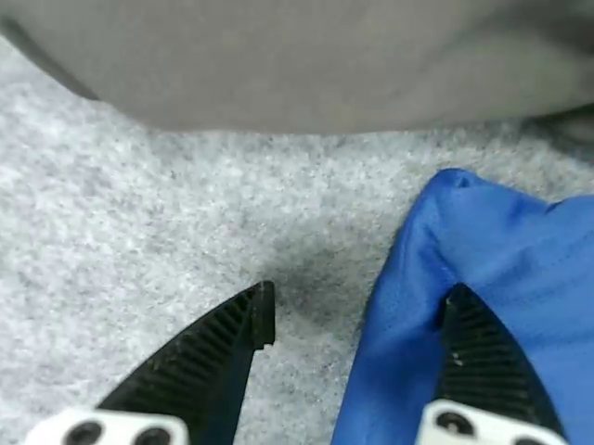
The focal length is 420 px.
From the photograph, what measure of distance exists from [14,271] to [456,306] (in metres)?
0.11

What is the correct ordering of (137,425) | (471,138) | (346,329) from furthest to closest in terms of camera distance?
1. (346,329)
2. (471,138)
3. (137,425)

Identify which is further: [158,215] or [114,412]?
[158,215]

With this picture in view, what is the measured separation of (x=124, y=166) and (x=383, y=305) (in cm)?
7.2

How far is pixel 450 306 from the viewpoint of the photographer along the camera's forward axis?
105mm

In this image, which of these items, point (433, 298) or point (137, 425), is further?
point (433, 298)

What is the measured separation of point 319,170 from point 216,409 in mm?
55

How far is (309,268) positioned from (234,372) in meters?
0.03

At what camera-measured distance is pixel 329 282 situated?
111mm

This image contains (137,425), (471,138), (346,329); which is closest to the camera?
(137,425)

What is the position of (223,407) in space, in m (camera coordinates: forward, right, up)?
(0.088, -0.013, -0.039)

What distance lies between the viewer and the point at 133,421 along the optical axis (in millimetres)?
73

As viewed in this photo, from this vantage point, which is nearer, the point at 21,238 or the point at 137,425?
the point at 137,425

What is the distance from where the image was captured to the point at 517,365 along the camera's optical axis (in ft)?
0.29

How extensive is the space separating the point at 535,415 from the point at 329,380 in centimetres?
5.9

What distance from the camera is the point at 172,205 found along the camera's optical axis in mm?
103

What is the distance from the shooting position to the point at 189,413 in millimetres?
80

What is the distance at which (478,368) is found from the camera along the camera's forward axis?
88 millimetres

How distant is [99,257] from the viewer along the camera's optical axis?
109 millimetres

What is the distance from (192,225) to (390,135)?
0.05 metres

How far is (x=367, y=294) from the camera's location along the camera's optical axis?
0.369 ft

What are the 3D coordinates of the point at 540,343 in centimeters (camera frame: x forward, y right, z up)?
(11.4, 6.8, -3.4)

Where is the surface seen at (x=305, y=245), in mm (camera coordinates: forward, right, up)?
(107, 5, -7)
